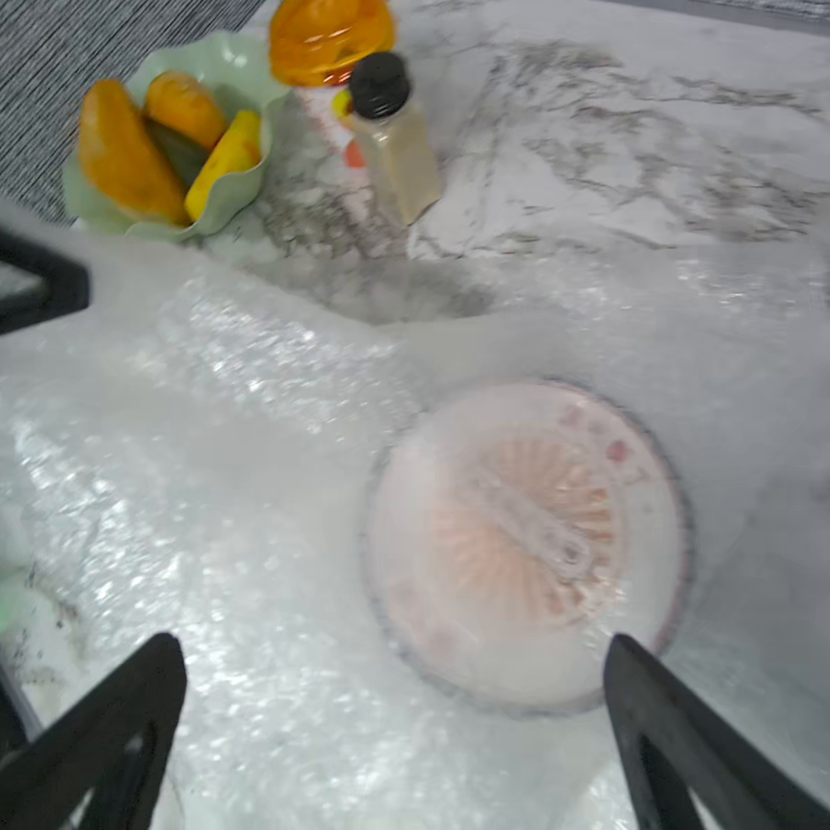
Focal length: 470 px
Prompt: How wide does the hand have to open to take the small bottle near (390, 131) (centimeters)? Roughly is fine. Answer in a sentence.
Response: From the image, the width of the small bottle near (390, 131) is estimated at 5 centimeters.

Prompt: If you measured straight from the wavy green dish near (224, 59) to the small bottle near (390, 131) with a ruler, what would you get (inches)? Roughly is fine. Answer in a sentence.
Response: The 3D distance between the wavy green dish near (224, 59) and the small bottle near (390, 131) comes to 10 inches.

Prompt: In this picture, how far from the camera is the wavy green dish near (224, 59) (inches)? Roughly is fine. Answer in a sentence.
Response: The estimated depth of the wavy green dish near (224, 59) from the camera is 18 inches.

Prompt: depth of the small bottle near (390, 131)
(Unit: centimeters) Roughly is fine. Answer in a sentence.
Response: The z-distance from the camera to the small bottle near (390, 131) is 32 centimeters.

